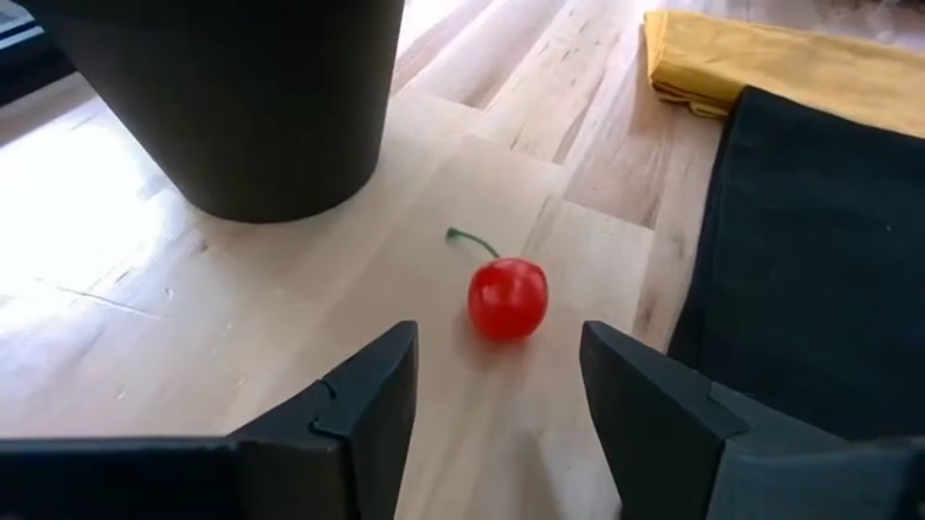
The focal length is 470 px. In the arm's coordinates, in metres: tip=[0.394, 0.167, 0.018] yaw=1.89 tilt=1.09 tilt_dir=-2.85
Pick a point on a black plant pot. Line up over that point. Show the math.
Black plant pot: pixel (242, 84)
Where the gripper would land: (495, 403)
Error right in the picture: about -0.069 m
Error up in the picture: about 0.052 m
Picture right, in the arm's axes = (cos(yaw), sin(yaw)) = (cos(1.89), sin(1.89)) = (-0.314, 0.949)
Picture up, in the arm's axes = (-sin(yaw), cos(yaw)) = (-0.949, -0.314)
Move = error right * picture right + error up * picture up = -0.069 * (-0.314, 0.949) + 0.052 * (-0.949, -0.314) = (-0.028, -0.082) m
Goal = tip + move = (0.394, 0.167) + (-0.028, -0.082) = (0.366, 0.085) m
Length of the move = sqrt((-0.028)^2 + (-0.082)^2) = 0.087 m
Lined up to begin with (within 0.02 m)? 0.087 >= 0.02, so no
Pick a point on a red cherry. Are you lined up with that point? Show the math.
Red cherry: pixel (509, 291)
Where the gripper would land: (495, 403)
Error right in the picture: about 0.003 m
Error up in the picture: about 0.025 m
Picture right, in the arm's axes = (cos(yaw), sin(yaw)) = (cos(1.89), sin(1.89)) = (-0.314, 0.949)
Picture up, in the arm's axes = (-sin(yaw), cos(yaw)) = (-0.949, -0.314)
Move = error right * picture right + error up * picture up = 0.003 * (-0.314, 0.949) + 0.025 * (-0.949, -0.314) = (-0.025, -0.005) m
Goal = tip + move = (0.394, 0.167) + (-0.025, -0.005) = (0.369, 0.162) m
Length of the move = sqrt((-0.025)^2 + (-0.005)^2) = 0.025 m
Lined up (within 0.02 m)? 0.025 >= 0.02, so no
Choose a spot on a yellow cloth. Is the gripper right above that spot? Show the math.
Yellow cloth: pixel (856, 78)
Where the gripper would land: (495, 403)
Error right in the picture: about 0.216 m
Error up in the picture: about 0.201 m
Picture right, in the arm's axes = (cos(yaw), sin(yaw)) = (cos(1.89), sin(1.89)) = (-0.314, 0.949)
Picture up, in the arm's axes = (-sin(yaw), cos(yaw)) = (-0.949, -0.314)
Move = error right * picture right + error up * picture up = 0.216 * (-0.314, 0.949) + 0.201 * (-0.949, -0.314) = (-0.259, 0.142) m
Goal = tip + move = (0.394, 0.167) + (-0.259, 0.142) = (0.135, 0.309) m
Length of the move = sqrt((-0.259)^2 + 0.142^2) = 0.295 m
Lined up (within 0.02 m)? 0.295 >= 0.02, so no
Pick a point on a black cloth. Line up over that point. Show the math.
Black cloth: pixel (801, 330)
Where the gripper would land: (495, 403)
Error right in the picture: about 0.099 m
Error up in the picture: about 0.025 m
Picture right, in the arm's axes = (cos(yaw), sin(yaw)) = (cos(1.89), sin(1.89)) = (-0.314, 0.949)
Picture up, in the arm's axes = (-sin(yaw), cos(yaw)) = (-0.949, -0.314)
Move = error right * picture right + error up * picture up = 0.099 * (-0.314, 0.949) + 0.025 * (-0.949, -0.314) = (-0.055, 0.086) m
Goal = tip + move = (0.394, 0.167) + (-0.055, 0.086) = (0.339, 0.253) m
Length of the move = sqrt((-0.055)^2 + 0.086^2) = 0.102 m
Lined up to begin with (within 0.02 m)? 0.102 >= 0.02, so no
